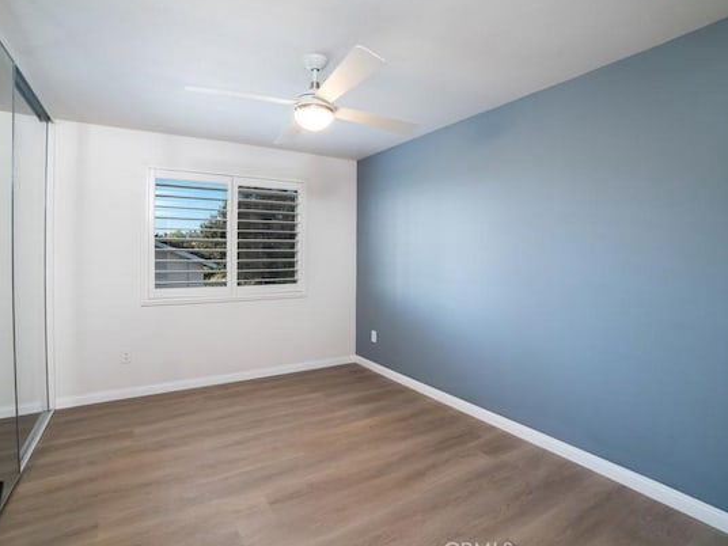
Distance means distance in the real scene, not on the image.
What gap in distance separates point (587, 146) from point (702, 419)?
5.41 ft

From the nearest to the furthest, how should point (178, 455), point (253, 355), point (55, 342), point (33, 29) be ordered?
point (33, 29) < point (178, 455) < point (55, 342) < point (253, 355)

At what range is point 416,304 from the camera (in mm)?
3770

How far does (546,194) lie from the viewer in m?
2.68

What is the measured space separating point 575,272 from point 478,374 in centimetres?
113

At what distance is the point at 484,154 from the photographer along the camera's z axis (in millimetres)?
3093

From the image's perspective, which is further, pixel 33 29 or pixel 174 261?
pixel 174 261

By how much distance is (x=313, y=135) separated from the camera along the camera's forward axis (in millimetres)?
3555

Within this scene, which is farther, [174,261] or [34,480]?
[174,261]

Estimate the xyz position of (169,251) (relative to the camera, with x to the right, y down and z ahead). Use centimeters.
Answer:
(-187, -20, 353)

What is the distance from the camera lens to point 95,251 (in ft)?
10.6

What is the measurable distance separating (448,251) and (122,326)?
305 centimetres

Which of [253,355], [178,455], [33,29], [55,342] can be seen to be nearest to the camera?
[33,29]

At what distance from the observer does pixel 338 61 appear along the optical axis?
222cm

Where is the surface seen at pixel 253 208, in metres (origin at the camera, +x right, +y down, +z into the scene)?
(-1.18, -0.69, 3.95)

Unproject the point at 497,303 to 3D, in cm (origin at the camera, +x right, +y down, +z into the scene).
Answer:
(104, 24, 299)

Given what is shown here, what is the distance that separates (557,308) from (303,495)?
200 centimetres

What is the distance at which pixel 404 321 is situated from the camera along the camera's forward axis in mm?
3920

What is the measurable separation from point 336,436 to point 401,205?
2.31 meters

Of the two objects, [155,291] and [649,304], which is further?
[155,291]

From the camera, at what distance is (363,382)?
13.0 feet

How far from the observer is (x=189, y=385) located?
3.64 meters

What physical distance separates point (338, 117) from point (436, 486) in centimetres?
220
